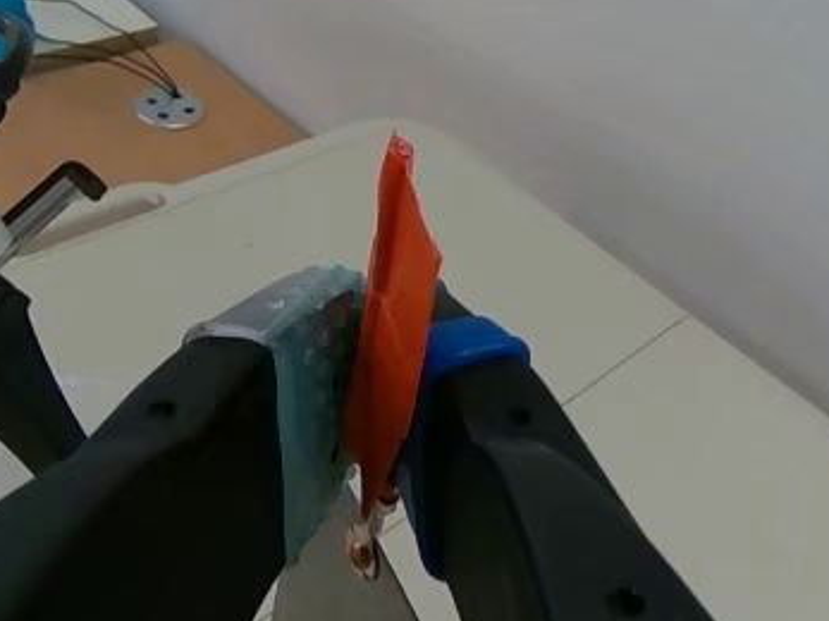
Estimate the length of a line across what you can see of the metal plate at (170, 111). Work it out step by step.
Actual span: about 7.5 cm
Opposite edges: (134, 108), (204, 108)
Span in pixels = 204 - 134 = 70 px
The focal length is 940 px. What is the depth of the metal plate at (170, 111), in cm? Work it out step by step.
Depth = focal length * actual span / span in pixels = 940 * 7.5 / 70 = 100.7 cm
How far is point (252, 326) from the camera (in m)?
0.107
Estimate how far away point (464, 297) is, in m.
0.591
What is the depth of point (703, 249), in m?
0.764
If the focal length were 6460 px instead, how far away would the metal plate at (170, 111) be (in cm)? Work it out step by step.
Depth = focal length * actual span / span in pixels = 6460 * 7.5 / 70 = 692.1 cm
